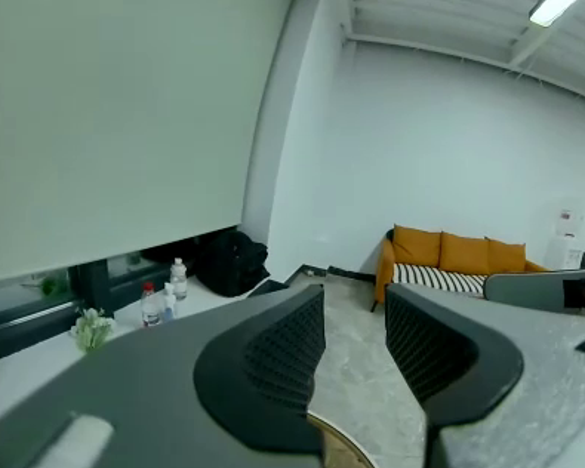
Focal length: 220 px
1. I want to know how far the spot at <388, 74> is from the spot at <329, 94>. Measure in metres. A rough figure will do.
0.8 m
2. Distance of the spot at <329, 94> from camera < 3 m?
yes
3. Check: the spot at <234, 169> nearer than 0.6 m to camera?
no
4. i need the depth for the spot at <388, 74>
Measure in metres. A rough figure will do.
1.9 m
